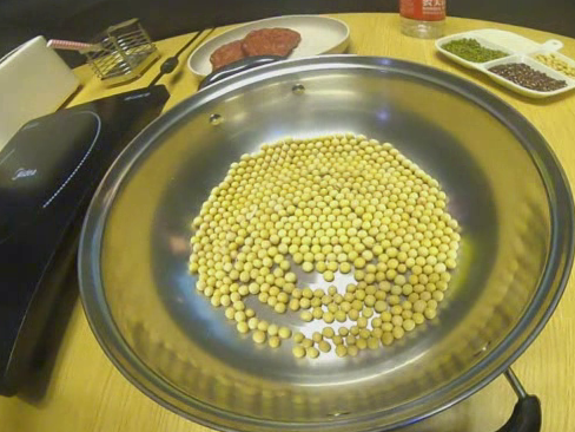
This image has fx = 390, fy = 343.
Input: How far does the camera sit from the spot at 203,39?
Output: It's about 587 millimetres away.
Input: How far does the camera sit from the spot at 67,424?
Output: It's about 207 millimetres away.
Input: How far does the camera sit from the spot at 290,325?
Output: It's about 200 millimetres away.
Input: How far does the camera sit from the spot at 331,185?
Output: It's about 254 millimetres away.
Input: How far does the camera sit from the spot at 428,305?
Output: It's about 189 millimetres away.
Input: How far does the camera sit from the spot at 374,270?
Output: It's about 210 millimetres away.
